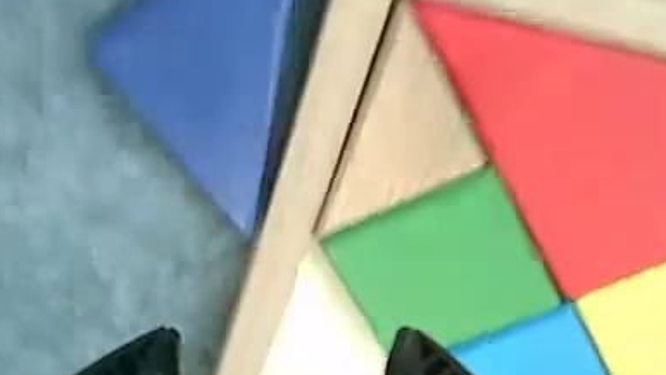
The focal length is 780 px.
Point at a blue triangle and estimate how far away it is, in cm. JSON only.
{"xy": [204, 85], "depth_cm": 14.2}
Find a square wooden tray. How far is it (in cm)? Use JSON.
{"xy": [302, 180], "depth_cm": 14.9}
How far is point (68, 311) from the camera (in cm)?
17.5
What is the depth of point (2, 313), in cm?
17.7
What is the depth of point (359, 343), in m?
0.17
